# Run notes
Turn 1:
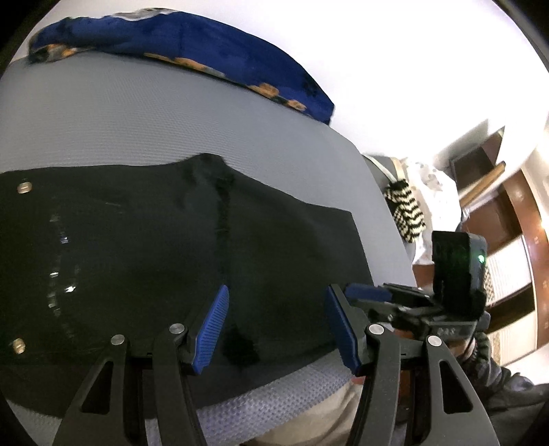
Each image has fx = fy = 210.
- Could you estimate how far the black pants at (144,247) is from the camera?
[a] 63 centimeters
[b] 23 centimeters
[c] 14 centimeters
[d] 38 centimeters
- [c]
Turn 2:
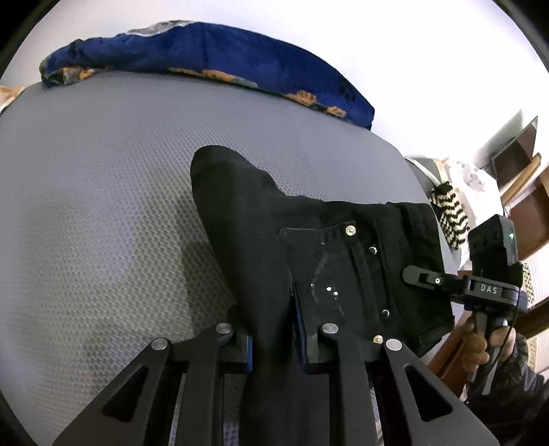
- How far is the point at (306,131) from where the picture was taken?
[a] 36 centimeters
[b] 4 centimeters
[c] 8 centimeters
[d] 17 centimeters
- [a]
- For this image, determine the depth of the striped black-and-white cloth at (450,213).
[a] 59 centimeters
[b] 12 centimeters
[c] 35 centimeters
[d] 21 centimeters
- [a]
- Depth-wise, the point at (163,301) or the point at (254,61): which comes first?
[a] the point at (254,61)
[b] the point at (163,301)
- [b]
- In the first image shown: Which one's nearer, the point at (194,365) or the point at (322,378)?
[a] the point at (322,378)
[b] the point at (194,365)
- [b]
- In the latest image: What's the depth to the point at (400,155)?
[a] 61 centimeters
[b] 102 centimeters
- [a]
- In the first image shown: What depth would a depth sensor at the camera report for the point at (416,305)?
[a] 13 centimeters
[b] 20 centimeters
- [b]
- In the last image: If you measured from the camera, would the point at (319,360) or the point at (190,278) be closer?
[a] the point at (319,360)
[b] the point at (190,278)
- [a]
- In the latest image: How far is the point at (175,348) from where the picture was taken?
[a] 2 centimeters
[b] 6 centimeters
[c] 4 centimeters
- [b]
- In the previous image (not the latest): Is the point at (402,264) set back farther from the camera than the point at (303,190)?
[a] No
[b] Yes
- [b]
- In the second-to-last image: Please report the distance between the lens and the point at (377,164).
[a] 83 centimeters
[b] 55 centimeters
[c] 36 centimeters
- [a]
